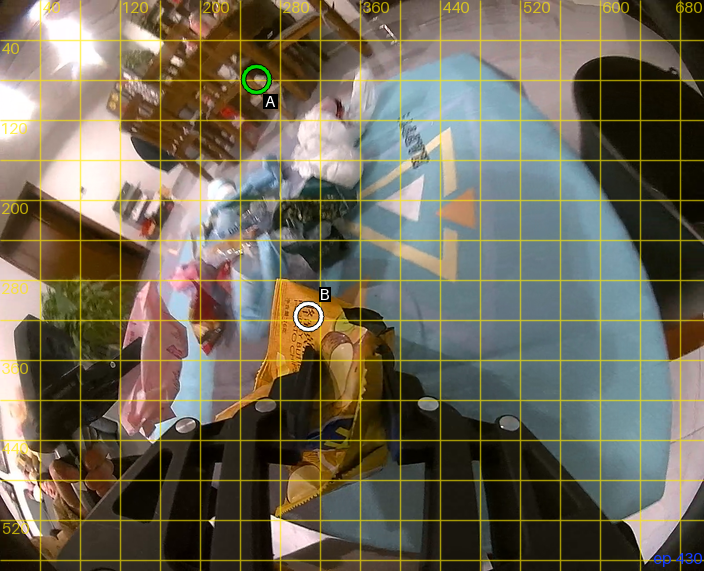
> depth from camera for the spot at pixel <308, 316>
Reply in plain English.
From the viewpoint of this photo, the spot at pixel <308, 316> is 0.122 meters away.
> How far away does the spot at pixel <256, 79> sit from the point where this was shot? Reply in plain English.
Seen from the camera, the spot at pixel <256, 79> lies at a depth of 1.150 meters.
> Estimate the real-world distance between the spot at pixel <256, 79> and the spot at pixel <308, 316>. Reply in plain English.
The distance of the spot at pixel <256, 79> from the spot at pixel <308, 316> is about 1.661 meters.
